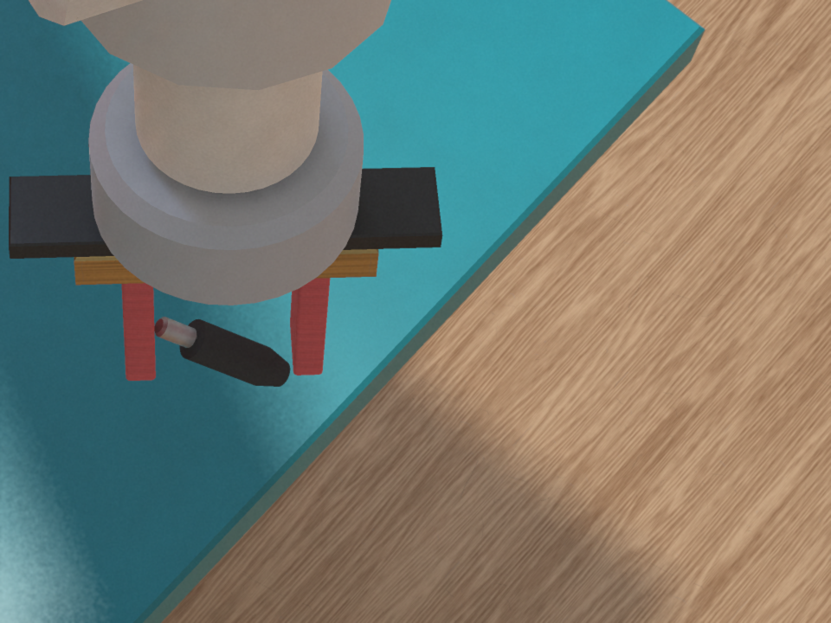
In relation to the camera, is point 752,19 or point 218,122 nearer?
point 218,122

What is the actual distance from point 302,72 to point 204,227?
2.49 inches

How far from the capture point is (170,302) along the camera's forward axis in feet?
2.756

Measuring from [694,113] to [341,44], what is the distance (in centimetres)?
120.1

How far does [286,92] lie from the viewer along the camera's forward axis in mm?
514

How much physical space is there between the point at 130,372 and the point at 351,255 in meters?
0.076

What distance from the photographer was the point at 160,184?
1.771 ft

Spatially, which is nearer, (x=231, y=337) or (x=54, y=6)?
(x=54, y=6)

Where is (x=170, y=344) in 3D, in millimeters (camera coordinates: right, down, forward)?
(-86, 12, 833)

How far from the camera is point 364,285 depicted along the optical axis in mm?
852

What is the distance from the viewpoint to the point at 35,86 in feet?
2.852

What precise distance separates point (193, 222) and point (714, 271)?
1.108m

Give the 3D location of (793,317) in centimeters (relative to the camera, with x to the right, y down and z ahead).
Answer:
(25.5, 0.4, 160.6)

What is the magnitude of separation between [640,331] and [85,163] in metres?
0.780

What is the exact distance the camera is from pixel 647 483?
1543 mm

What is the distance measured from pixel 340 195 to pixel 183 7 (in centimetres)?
9.4

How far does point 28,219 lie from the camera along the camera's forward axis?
568 millimetres

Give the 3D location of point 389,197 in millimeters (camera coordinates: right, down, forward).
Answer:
(-6, -28, 580)

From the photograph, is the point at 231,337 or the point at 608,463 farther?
the point at 608,463

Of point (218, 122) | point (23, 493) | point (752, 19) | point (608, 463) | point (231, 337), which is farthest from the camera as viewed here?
point (752, 19)

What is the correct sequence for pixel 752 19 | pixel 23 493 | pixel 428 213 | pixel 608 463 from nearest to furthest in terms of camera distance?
pixel 428 213 < pixel 23 493 < pixel 608 463 < pixel 752 19

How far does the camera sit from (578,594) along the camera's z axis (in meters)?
1.505

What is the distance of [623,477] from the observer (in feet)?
5.060
